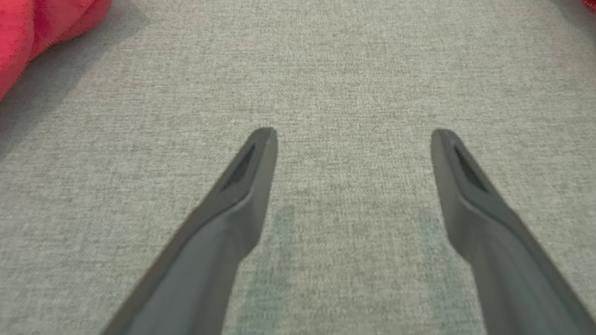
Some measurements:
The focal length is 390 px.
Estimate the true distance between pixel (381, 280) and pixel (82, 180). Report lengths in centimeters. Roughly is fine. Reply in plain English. Approximately 11 cm.
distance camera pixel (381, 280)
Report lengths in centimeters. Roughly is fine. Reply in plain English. Maybe 12 cm.
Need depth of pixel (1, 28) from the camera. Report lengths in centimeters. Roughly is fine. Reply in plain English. The depth is 14 cm.
